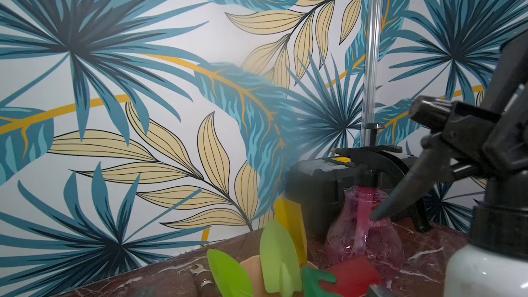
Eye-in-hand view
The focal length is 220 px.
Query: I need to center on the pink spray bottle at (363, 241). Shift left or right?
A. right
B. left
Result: A
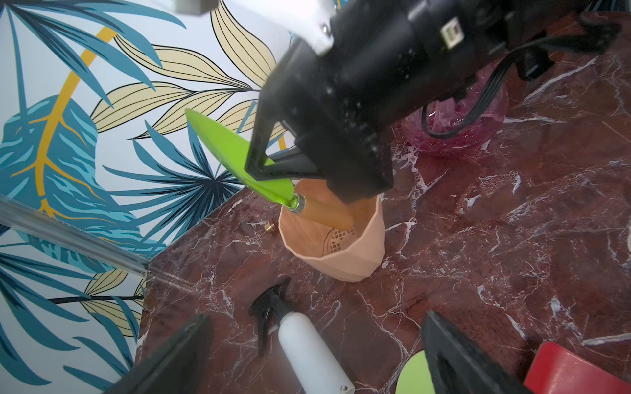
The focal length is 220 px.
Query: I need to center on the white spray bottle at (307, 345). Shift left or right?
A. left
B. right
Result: A
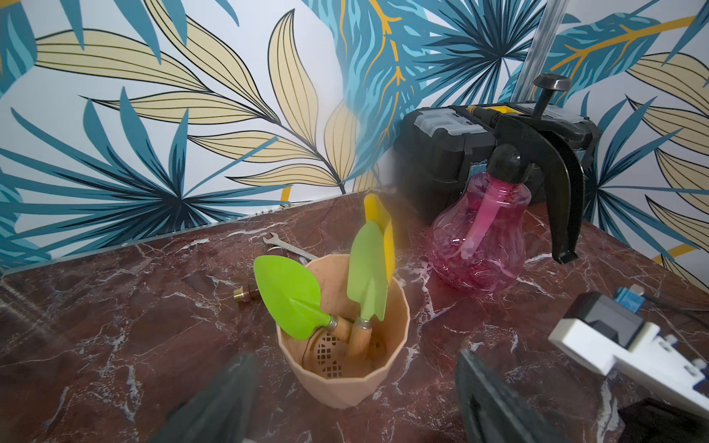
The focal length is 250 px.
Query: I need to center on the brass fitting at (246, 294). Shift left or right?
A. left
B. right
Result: A
